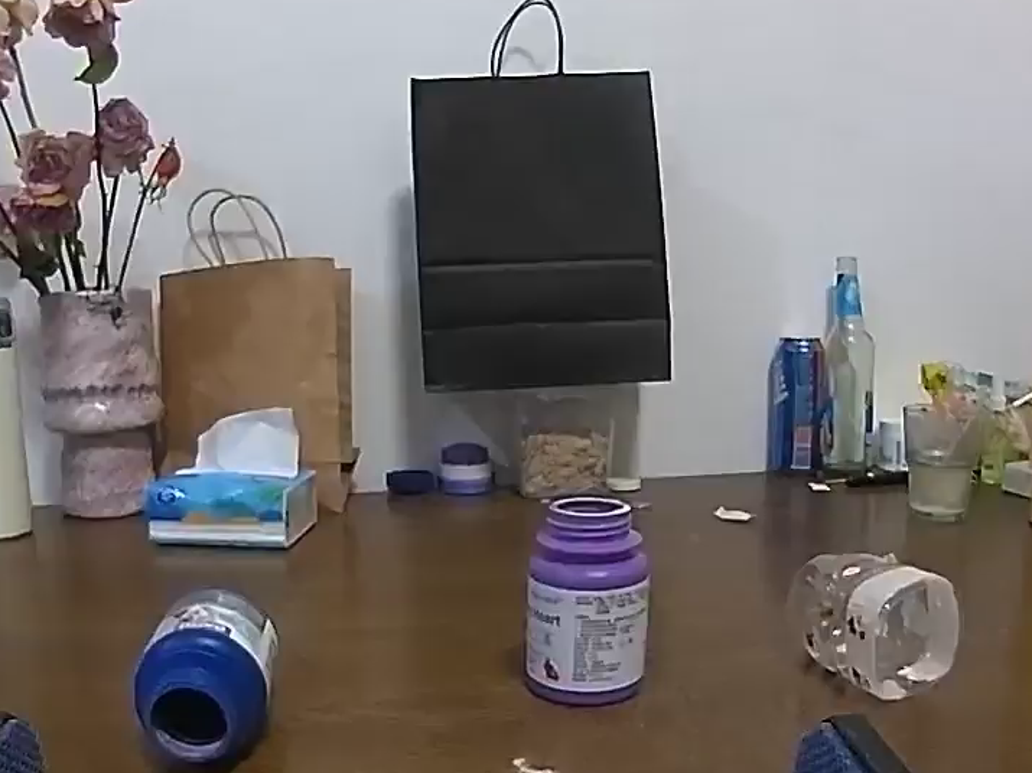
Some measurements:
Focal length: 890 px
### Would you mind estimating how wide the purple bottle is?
The purple bottle: about 0.059m.

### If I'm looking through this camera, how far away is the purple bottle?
Roughly 0.423m.

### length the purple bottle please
0.106m, roughly.

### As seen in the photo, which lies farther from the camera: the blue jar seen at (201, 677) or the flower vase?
The flower vase is the farther one.

